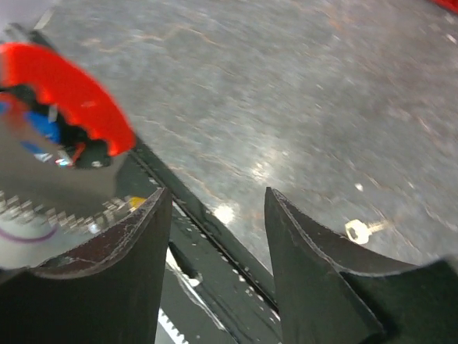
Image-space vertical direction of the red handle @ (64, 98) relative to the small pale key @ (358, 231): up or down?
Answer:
Up
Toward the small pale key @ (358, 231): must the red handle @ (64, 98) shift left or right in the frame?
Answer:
Right
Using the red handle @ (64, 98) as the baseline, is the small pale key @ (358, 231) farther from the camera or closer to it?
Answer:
Farther
